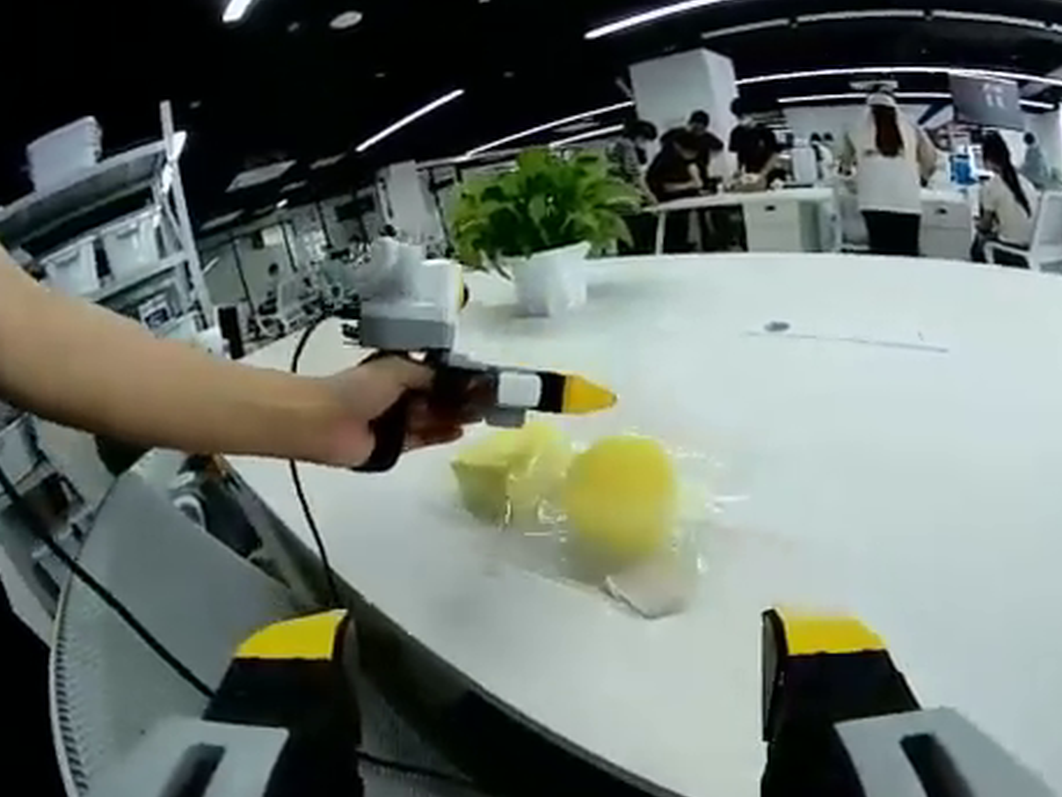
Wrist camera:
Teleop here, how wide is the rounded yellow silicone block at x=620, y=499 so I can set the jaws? 73 mm
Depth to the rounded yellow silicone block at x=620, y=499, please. 306 mm
